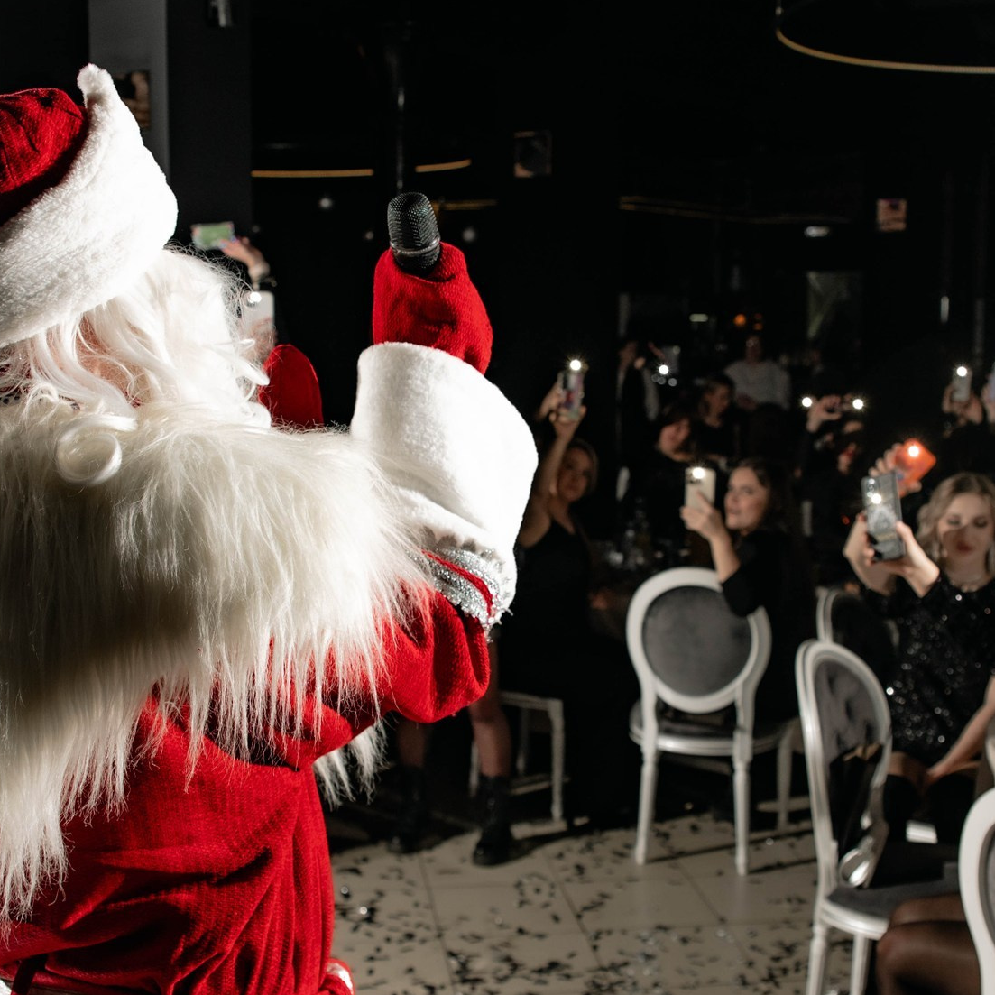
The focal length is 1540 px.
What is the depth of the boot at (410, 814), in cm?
518.6
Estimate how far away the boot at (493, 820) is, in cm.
507.5
